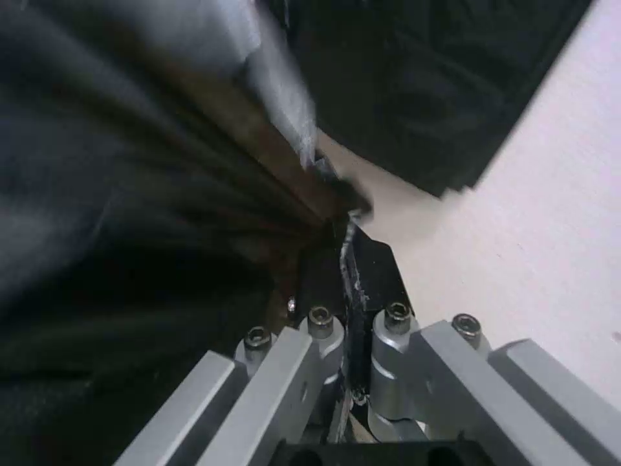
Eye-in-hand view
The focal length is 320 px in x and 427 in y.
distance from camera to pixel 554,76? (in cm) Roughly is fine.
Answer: 27 cm.
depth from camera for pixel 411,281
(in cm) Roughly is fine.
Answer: 43 cm.
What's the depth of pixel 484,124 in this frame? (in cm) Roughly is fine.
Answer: 28 cm.
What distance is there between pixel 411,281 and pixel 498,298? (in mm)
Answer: 105 mm.
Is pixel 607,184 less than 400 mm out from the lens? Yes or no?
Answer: Yes.
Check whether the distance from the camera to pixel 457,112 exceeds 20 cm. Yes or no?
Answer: Yes.
